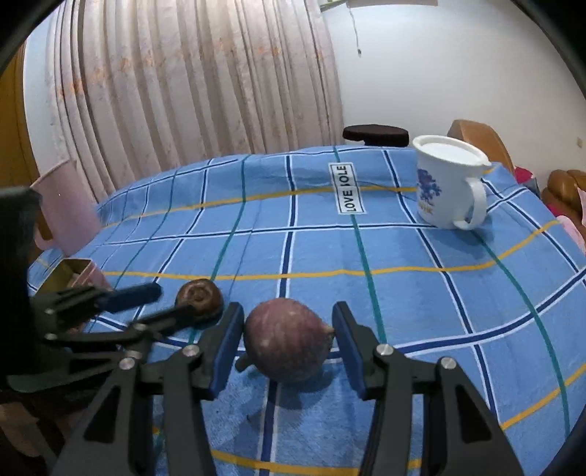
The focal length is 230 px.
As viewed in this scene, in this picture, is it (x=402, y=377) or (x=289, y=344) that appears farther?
(x=289, y=344)

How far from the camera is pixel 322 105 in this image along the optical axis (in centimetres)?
182.7

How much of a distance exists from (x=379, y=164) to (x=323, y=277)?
21.1 centimetres

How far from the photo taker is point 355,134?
1.71 metres

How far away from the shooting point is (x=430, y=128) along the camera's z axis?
166.2 centimetres

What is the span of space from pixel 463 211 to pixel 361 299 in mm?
167

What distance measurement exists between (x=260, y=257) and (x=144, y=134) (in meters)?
1.10

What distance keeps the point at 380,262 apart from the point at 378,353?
140 mm

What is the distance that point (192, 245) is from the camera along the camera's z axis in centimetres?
27.6

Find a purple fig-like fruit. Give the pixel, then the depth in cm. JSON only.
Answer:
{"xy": [288, 339], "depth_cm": 10.1}

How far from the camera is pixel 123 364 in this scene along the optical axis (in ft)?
0.20

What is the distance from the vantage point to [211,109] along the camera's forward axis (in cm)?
112.6

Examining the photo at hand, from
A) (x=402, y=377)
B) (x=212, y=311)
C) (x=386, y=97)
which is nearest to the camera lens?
(x=402, y=377)

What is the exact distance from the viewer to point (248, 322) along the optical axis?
11.2cm

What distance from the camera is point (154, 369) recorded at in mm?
67

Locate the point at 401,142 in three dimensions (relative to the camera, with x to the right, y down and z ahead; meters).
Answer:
(0.989, -0.923, 1.577)

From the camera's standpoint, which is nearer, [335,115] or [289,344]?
[289,344]

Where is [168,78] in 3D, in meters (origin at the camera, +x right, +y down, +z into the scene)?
(-0.658, -0.966, 0.848)
